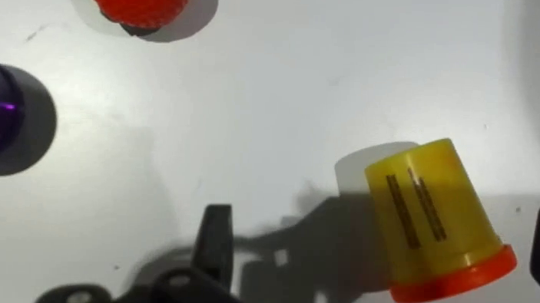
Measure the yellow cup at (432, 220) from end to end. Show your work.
Physical size: about 5.6 cm
Edges: (407, 150), (459, 292)
Size in the image = sqrt((459 - 407)^2 + (292 - 150)^2) = 151 px
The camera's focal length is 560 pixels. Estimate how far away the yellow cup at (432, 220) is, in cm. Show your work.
Depth = focal length * physical size / size in the image = 560 * 5.6 / 151 = 20.8 cm
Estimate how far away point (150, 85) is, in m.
0.25
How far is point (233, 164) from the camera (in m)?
0.25
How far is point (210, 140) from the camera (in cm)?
24.8
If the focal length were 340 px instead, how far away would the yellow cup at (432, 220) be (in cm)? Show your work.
Depth = focal length * physical size / size in the image = 340 * 5.6 / 151 = 12.6 cm
